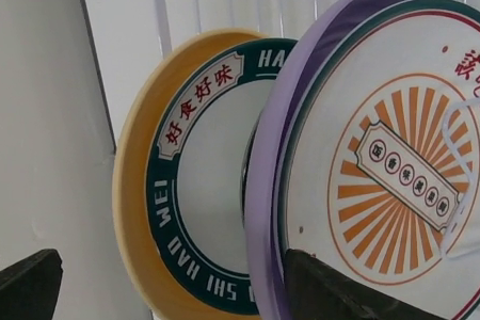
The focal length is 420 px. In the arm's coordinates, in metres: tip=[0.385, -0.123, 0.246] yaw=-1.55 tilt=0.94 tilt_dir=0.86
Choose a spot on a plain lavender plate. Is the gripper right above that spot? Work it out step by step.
Plain lavender plate: at (268, 187)
Where the gripper would land: (403, 164)
Gap right in the picture ≈ 0.011 m (measured in the arm's xy plane; from this camera angle, the point appears left of the landing spot)
Gap up in the picture ≈ 0.021 m (measured in the arm's xy plane; from this camera angle, the point appears below the landing spot)
Picture right, in the arm's axes = (cos(yaw), sin(yaw)) = (cos(-1.55), sin(-1.55)) = (0.021, -1.000)
Picture up, in the arm's axes = (-sin(yaw), cos(yaw)) = (1.000, 0.021)
Move = gap right · picture right + gap up · picture up = 0.011 · (0.021, -1.000) + 0.021 · (1.000, 0.021) = (0.021, -0.011) m
Goal = tip + move = (0.385, -0.123) + (0.021, -0.011) = (0.406, -0.134) m
Distance to move = √(0.021² + (-0.011)²) = 0.024 m
Lined up (within 0.02 m)? 0.024 ≥ 0.02, so no
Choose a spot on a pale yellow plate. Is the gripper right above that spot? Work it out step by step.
Pale yellow plate: at (131, 219)
Where the gripper would land: (403, 164)
Gap right in the picture ≈ -0.075 m
Gap up in the picture ≈ -0.013 m
Picture right, in the arm's axes = (cos(yaw), sin(yaw)) = (cos(-1.55), sin(-1.55)) = (0.021, -1.000)
Picture up, in the arm's axes = (-sin(yaw), cos(yaw)) = (1.000, 0.021)
Move = gap right · picture right + gap up · picture up = -0.075 · (0.021, -1.000) + (-0.013) · (1.000, 0.021) = (-0.015, 0.075) m
Goal = tip + move = (0.385, -0.123) + (-0.015, 0.075) = (0.370, -0.048) m
Distance to move = √((-0.015)² + 0.075²) = 0.076 m
Lined up (within 0.02 m)? 0.076 ≥ 0.02, so no
